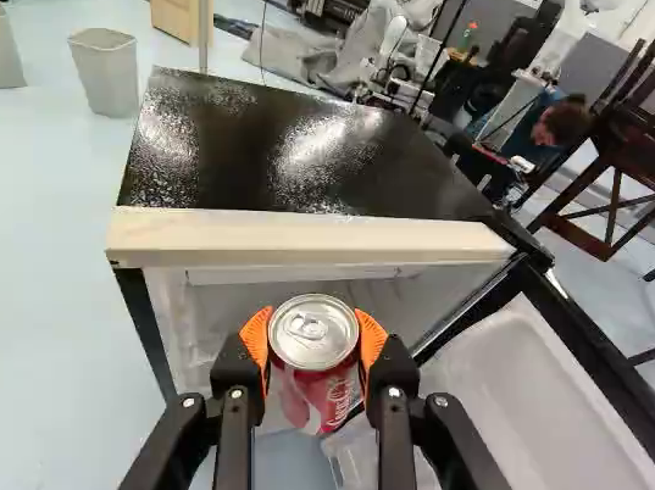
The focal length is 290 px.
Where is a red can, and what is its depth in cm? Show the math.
Location: (312, 329)
Edge pixels: (274, 364), (356, 362)
Size in pixels = sqrt((356 - 274)^2 + (364 - 362)^2) = 82 px
Real size: about 4.5 cm
Depth = focal length * real size / size in pixels = 290 * 4.5 / 82 = 15.9 cm
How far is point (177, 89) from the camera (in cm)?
39.5
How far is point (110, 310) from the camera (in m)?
0.930
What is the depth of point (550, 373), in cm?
33.5
